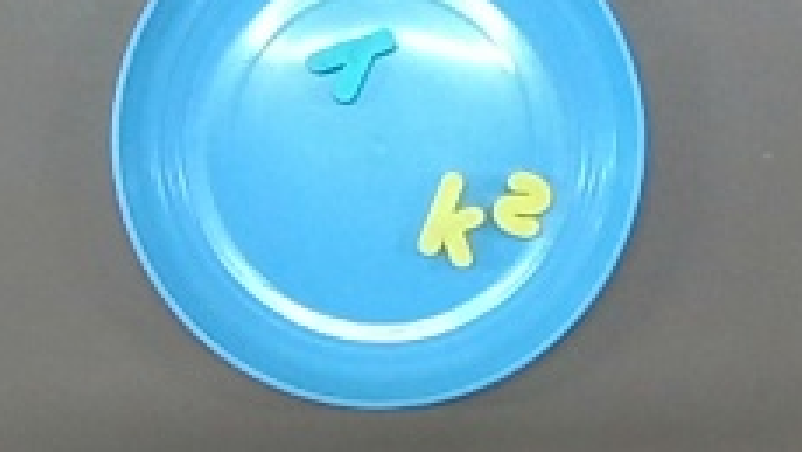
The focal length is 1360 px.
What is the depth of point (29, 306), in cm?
53.5
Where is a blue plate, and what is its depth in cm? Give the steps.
Position in the image: (383, 96)
Opposite edges: (113, 141), (642, 141)
Size in the image = 642 - 113 = 529 px
Physical size: about 19.7 cm
Distance from the camera = focal length * physical size / size in the image = 1360 * 19.7 / 529 = 50.6 cm
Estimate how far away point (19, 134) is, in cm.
52.7
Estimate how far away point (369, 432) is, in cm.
54.0
